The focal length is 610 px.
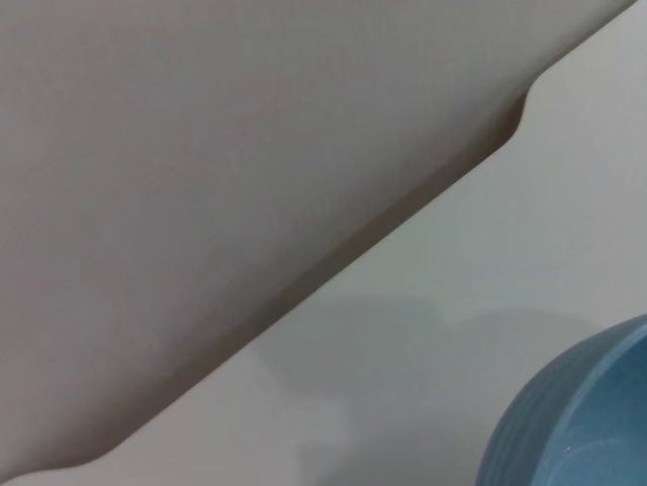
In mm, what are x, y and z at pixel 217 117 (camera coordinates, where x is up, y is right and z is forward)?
(54, -42, 261)

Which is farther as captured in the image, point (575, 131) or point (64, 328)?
point (575, 131)

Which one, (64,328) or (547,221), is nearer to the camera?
(64,328)

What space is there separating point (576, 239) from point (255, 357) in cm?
19.6

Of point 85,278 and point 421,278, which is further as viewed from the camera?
point 421,278

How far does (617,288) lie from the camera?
33.7 centimetres

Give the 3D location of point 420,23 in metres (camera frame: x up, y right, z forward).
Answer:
(0.109, 0.051, 0.306)

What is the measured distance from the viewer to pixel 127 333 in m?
0.323

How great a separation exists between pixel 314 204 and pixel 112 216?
0.416 feet

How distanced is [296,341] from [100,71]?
7.46 inches

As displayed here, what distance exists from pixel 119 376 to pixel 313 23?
21.5 centimetres

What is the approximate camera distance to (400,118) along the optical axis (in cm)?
35.3

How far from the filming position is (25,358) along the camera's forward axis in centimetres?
28.7

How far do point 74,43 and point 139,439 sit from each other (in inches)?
8.61

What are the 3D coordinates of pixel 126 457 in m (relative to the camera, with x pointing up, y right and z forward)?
(-0.113, -0.102, 0.333)

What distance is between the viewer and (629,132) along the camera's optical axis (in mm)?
386

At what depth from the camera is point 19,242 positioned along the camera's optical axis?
24.0 centimetres

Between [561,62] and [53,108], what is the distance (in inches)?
13.19

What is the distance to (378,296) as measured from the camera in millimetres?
356

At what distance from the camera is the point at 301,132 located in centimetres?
30.3

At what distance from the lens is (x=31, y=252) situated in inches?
9.73
